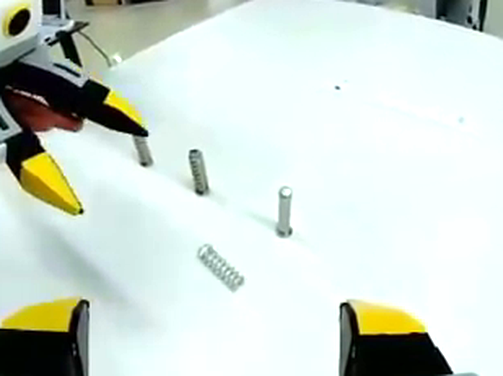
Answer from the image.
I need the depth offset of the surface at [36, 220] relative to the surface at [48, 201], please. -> Approx. 174 millimetres
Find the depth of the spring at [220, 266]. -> Approx. 318 millimetres
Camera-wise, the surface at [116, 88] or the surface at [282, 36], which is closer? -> The surface at [116, 88]
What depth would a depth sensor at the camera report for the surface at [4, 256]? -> Approx. 327 millimetres
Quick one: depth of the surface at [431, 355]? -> Approx. 72 millimetres
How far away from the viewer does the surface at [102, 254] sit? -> Approx. 333 millimetres
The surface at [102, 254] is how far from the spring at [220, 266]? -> Approx. 127 millimetres
